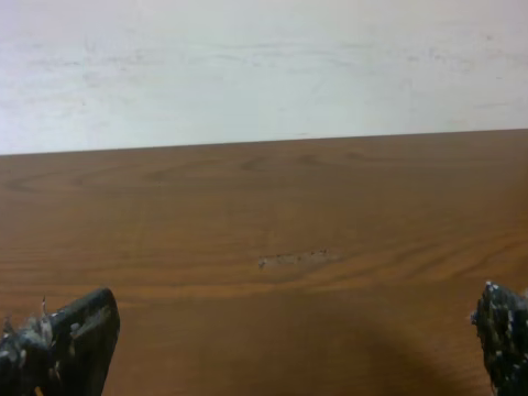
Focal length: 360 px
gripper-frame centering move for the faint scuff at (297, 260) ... Right: 5 millimeters, down: 134 millimeters.
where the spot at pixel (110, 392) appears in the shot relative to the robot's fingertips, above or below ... Below.
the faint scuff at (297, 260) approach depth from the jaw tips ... 225 millimeters.
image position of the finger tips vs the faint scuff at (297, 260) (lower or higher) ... Lower.
